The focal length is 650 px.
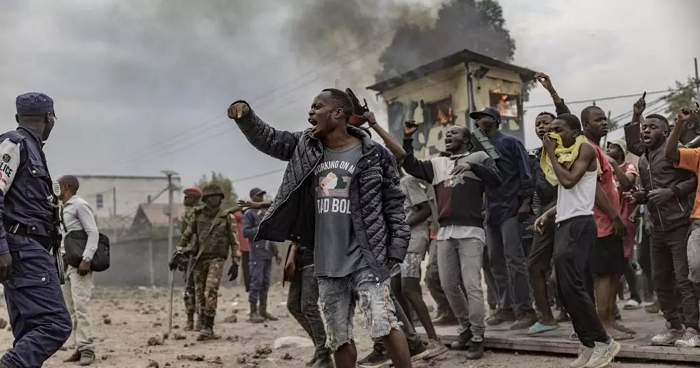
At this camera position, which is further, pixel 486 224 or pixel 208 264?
pixel 208 264

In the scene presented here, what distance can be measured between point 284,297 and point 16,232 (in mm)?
12272

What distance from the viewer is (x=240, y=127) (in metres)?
3.95

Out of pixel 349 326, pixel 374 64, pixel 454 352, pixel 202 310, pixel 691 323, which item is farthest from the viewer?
pixel 374 64

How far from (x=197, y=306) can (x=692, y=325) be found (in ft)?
20.1

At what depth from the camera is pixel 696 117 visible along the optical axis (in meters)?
6.30

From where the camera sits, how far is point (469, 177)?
20.0ft

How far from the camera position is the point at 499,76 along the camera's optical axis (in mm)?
21828

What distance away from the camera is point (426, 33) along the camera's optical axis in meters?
25.5

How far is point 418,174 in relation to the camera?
6176 millimetres

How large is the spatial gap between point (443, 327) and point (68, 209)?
4.35m

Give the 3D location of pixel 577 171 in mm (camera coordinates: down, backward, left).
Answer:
(-97, -5035, -1748)

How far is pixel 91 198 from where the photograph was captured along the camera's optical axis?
66250 millimetres

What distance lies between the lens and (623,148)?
7.93 meters

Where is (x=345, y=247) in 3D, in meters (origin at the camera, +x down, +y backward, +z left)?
(0.39, -4.01, 0.03)

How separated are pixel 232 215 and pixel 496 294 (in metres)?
4.05

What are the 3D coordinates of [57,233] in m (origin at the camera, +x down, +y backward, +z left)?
(0.33, -4.40, 1.96)

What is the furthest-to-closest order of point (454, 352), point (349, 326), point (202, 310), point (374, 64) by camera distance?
point (374, 64) → point (202, 310) → point (454, 352) → point (349, 326)

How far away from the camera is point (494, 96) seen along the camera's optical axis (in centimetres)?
2167

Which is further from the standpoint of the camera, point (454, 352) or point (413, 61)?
point (413, 61)

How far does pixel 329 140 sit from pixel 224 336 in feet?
17.8

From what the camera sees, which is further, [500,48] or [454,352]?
[500,48]

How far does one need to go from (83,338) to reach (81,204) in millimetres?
1410
